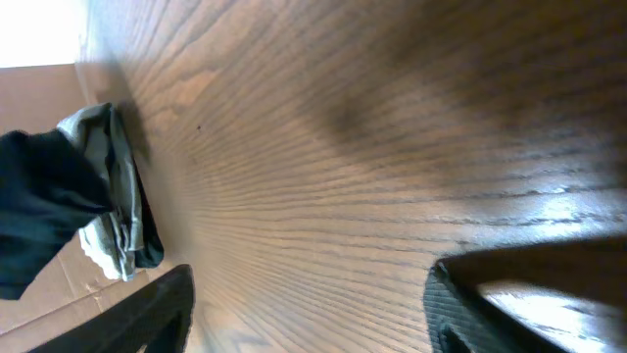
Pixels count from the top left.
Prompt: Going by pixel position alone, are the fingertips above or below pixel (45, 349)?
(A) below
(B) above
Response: B

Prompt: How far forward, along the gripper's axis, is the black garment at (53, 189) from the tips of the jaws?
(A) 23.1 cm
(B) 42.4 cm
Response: A

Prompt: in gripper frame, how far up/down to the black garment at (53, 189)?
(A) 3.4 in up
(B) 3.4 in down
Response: B

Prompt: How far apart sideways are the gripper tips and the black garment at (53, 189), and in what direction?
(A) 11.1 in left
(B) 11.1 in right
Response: A

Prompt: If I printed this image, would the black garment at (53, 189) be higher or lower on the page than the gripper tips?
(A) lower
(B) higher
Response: B

